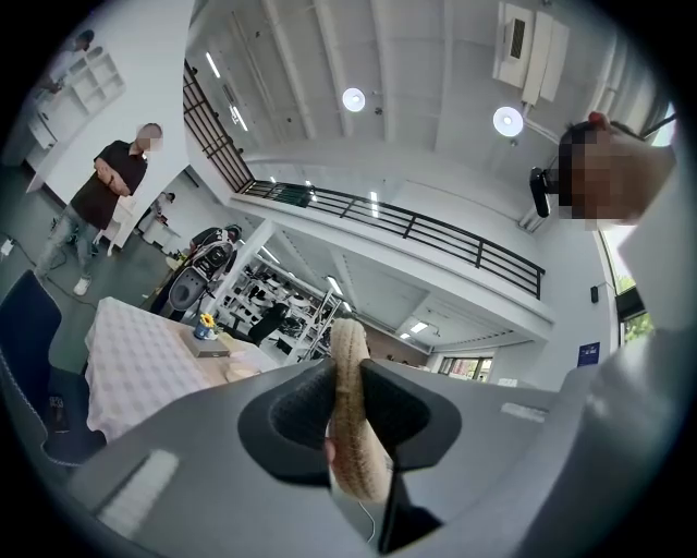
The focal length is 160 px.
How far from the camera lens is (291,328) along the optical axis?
8.051ft

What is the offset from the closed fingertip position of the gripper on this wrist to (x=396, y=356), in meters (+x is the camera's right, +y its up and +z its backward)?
(2.031, -3.250, -6.108)

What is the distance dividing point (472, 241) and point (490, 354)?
9.351 feet

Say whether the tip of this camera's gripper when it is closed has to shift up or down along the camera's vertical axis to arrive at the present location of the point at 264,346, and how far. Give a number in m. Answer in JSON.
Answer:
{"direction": "down", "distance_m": 1.120}

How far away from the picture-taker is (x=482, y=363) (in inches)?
129.22

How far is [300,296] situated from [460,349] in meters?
4.756

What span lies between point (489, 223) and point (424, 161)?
88.80 inches

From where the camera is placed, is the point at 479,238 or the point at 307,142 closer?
the point at 479,238

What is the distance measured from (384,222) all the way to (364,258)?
3.258ft

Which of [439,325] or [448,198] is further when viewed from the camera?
[439,325]

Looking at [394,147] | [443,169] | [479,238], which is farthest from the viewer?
[394,147]

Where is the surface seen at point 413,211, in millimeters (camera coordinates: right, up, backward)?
(1227, 1206, -2825)

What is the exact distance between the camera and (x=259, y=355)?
1139 millimetres

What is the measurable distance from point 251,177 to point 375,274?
16.297ft

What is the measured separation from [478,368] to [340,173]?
304.52 inches

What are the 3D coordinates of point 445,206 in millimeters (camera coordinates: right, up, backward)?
(2072, 1478, -3004)

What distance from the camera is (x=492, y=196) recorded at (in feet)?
9.104

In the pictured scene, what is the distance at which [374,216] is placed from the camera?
308.7 cm

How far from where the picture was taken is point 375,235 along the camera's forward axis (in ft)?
7.944

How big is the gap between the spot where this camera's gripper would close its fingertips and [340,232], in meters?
2.688

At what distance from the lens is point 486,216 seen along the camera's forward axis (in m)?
2.735

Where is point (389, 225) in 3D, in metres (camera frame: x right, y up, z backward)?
(0.792, 0.976, -2.974)

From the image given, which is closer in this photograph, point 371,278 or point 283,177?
point 371,278

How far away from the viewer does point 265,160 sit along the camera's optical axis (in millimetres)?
5214

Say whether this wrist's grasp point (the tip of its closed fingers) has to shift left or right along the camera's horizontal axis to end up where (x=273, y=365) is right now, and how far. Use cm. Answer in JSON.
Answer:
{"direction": "left", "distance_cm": 58.4}

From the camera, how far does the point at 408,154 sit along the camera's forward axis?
3.694 meters

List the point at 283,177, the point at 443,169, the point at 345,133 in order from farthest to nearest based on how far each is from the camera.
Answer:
the point at 283,177 → the point at 345,133 → the point at 443,169
